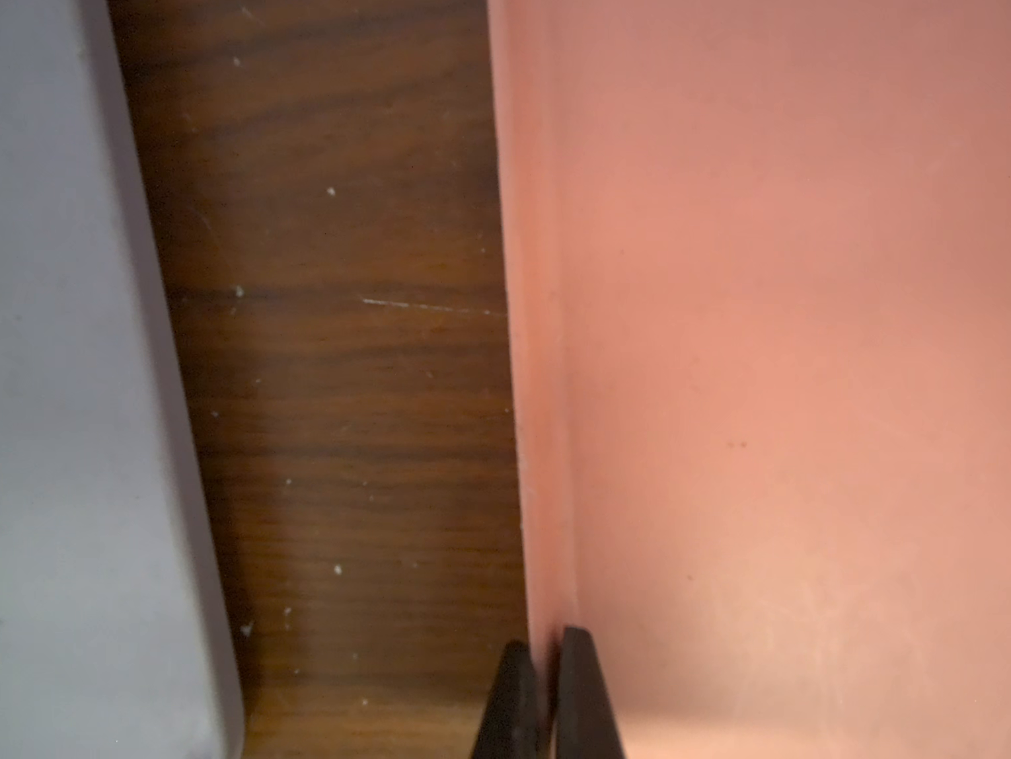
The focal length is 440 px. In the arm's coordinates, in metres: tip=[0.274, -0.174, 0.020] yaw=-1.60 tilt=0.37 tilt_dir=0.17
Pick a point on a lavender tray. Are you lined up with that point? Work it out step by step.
Lavender tray: pixel (22, 481)
Where the gripper would land: (521, 615)
Offset right in the image ≈ -0.121 m
Offset up in the image ≈ 0.027 m
Image right, in the arm's axes = (cos(yaw), sin(yaw)) = (cos(-1.60), sin(-1.60)) = (-0.029, -1.000)
Image up, in the arm's axes = (-sin(yaw), cos(yaw)) = (1.000, -0.029)
Move = offset right · image right + offset up · image up = -0.121 · (-0.029, -1.000) + 0.027 · (1.000, -0.029) = (0.031, 0.120) m
Target = tip + move = (0.274, -0.174) + (0.031, 0.120) = (0.305, -0.054) m
Length of the move = √(0.031² + 0.120²) = 0.124 m
Lined up (within 0.02 m)? 0.124 ≥ 0.02, so no
